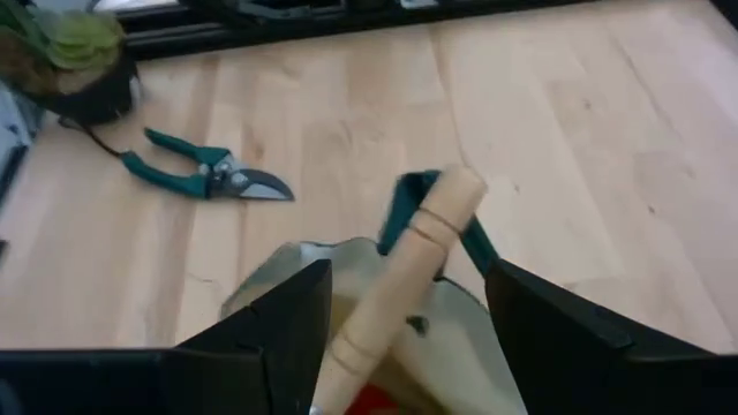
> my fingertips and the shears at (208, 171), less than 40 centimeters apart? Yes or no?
Yes.
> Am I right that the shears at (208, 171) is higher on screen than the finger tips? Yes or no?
Yes.
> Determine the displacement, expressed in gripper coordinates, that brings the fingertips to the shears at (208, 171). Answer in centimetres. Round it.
15 left / 3 down / 22 forward
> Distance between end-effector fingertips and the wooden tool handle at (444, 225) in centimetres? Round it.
2
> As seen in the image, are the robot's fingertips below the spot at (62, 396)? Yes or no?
No.
